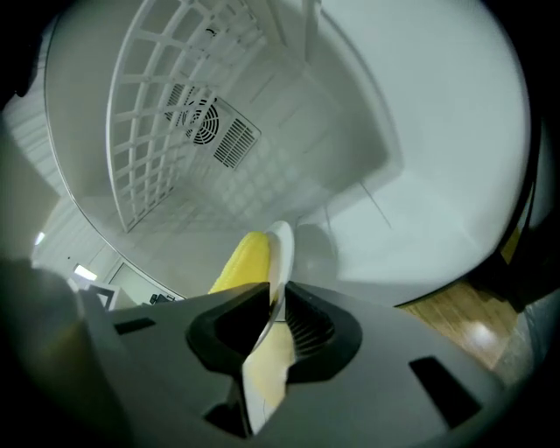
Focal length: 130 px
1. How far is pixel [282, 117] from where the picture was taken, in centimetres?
Approx. 17.2 cm.
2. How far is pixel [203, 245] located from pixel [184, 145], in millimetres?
Approx. 206 mm.
